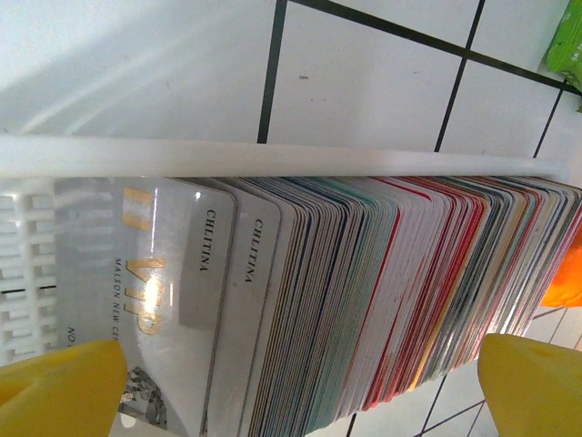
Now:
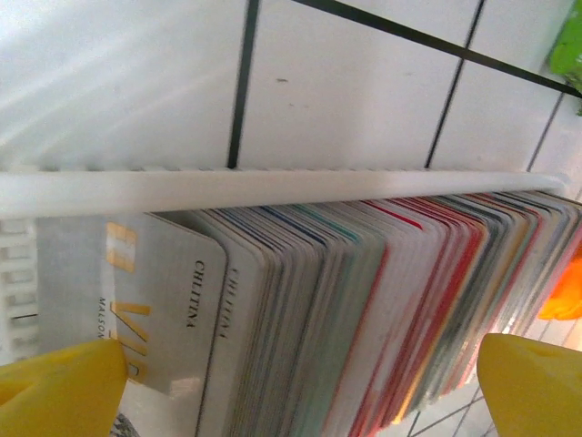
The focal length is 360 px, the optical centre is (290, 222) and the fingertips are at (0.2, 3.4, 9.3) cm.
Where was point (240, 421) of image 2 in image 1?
[271, 364]
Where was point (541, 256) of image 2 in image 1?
[542, 234]
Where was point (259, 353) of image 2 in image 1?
[288, 298]
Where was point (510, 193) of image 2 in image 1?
[511, 178]
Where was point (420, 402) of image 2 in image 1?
[433, 372]
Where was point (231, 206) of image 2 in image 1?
[255, 175]
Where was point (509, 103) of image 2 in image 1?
[510, 100]
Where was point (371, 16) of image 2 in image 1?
[383, 22]
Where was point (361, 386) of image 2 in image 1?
[378, 346]
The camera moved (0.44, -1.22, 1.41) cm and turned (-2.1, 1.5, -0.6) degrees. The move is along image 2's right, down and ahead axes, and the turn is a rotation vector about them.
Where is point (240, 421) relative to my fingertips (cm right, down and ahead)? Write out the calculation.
Same point in image 1: (271, 364)
Lens distortion: small
With the camera's turn undone = (271, 364) rotated by (2.1, -1.5, 0.6) degrees = (260, 349)
Parallax in y = 349 - 421 = -72 px
Pixels from centre = 349 - 222 = 127 px
Depth = (focal length × move down - pixels from centre × move ahead) / parallax = (360 × (-1.22) - 127 × 1.41) / (-72) = (-439.2 - 179.07) / (-72) = -618.27 / (-72) = 8.6 cm
Right of the camera = (x - centre x) × depth / focal length = (240 - 290) × 8.6 / 360 = -1.2 cm
Down from the camera = (y - centre y) × depth / focal length = (421 - 222) × 8.6 / 360 = 4.8 cm
From the fingertips = (right, down, depth) - fingertips = (-1.2, 4.8, 8.6) - (0.2, 3.4, 9.3) = (-1.4, 1.4, -0.7) cm
Would closing now pinch that exact spot? yes
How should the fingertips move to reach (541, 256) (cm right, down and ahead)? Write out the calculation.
Same point in image 1: (542, 234)
Lens distortion: small
With the camera's turn undone = (542, 234) rotated by (2.1, -1.5, 0.6) degrees = (528, 223)
Parallax in y = 223 - 256 = -33 px
Pixels from centre = 223 - 222 = 1 px
Depth = (focal length × move down - pixels from centre × move ahead) / parallax = (360 × (-1.22) - 1 × 1.41) / (-33) = (-439.2 - 1.41) / (-33) = -440.61 / (-33) = 13.4 cm
Right of the camera = (x - centre x) × depth / focal length = (541 - 290) × 13.4 / 360 = 9.3 cm
Down from the camera = (y - centre y) × depth / focal length = (256 - 222) × 13.4 / 360 = 1.3 cm
From the fingertips = (right, down, depth) - fingertips = (9.3, 1.3, 13.4) - (0.2, 3.4, 9.3) = (9.1, -2.1, 4.1) cm
Would closing now pinch that exact spot? no
